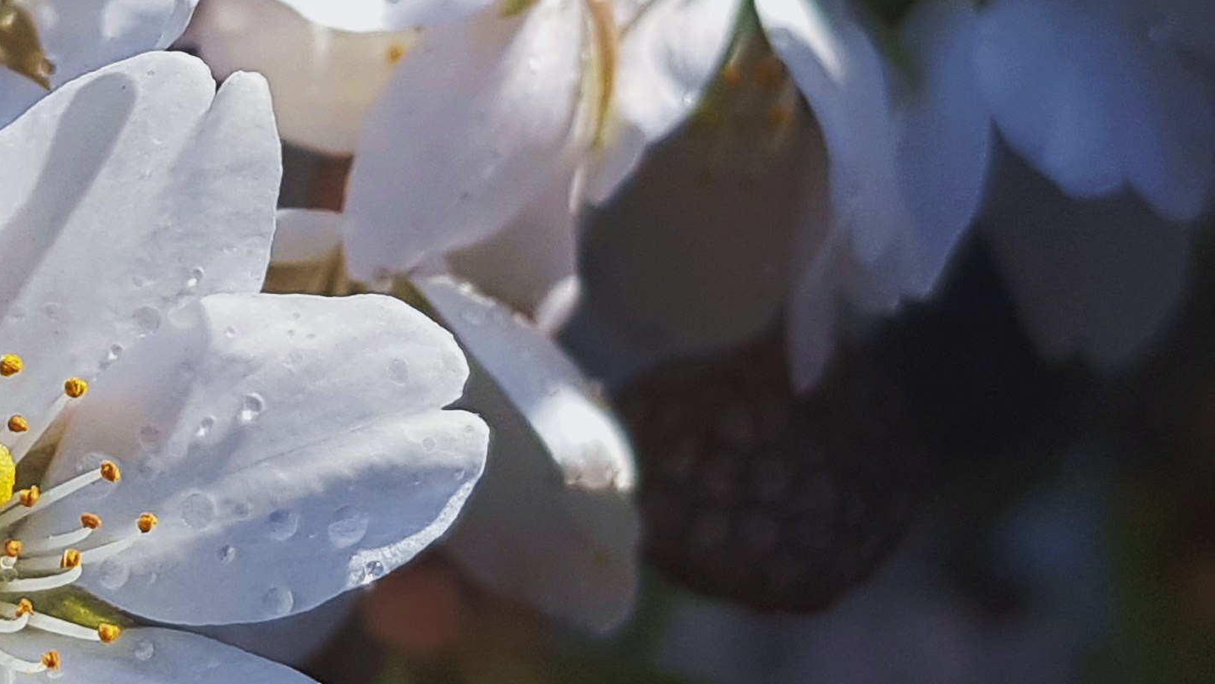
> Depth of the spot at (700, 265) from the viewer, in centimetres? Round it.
15
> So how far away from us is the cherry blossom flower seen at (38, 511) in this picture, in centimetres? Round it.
13
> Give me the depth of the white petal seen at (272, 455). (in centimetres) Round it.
13
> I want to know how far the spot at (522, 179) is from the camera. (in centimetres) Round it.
13
